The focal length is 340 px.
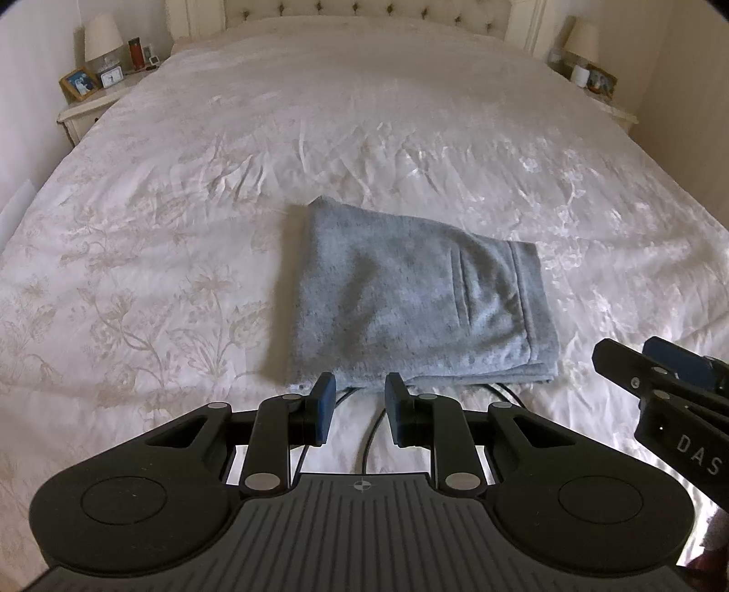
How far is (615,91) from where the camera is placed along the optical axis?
124.7 centimetres

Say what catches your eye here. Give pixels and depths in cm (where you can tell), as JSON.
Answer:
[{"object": "white bedspread", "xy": [182, 182], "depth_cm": 49.0}, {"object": "nightstand", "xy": [91, 105]}]

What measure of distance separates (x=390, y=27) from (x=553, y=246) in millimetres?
1216

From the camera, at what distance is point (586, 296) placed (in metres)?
0.423

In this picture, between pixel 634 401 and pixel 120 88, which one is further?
pixel 120 88

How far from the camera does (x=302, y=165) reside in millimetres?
526

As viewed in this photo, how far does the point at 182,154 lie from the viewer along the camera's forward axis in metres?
0.535

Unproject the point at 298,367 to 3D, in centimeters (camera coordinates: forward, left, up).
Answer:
(32.5, 6.6, -5.8)

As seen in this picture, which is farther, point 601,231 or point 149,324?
point 601,231

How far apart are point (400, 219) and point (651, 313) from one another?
44.6 cm

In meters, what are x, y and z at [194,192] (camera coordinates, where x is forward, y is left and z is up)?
(0.477, 0.277, 0.189)

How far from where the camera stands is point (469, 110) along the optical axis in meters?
0.723

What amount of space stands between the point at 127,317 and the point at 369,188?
391 mm

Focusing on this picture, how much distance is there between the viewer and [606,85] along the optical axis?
122.2cm

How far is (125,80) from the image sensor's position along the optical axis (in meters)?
1.007

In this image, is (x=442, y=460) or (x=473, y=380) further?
(x=473, y=380)

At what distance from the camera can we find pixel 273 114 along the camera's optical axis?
0.627 metres

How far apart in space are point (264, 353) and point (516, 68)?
136.7 cm
